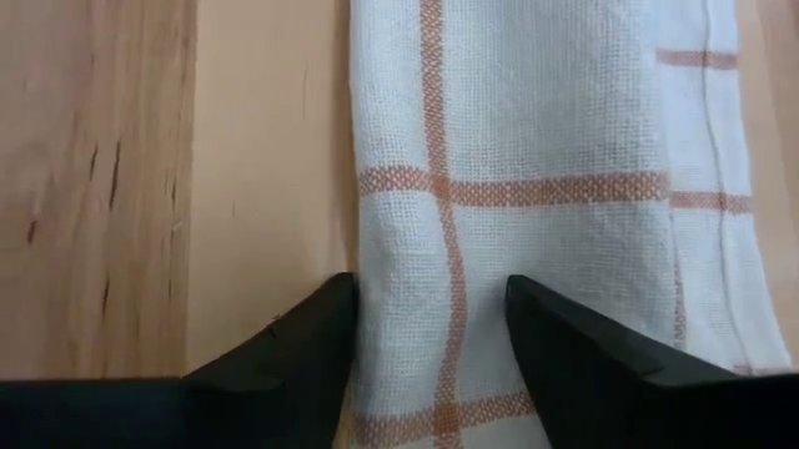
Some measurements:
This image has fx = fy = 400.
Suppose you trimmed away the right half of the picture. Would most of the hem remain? No.
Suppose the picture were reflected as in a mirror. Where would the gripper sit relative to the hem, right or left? Right.
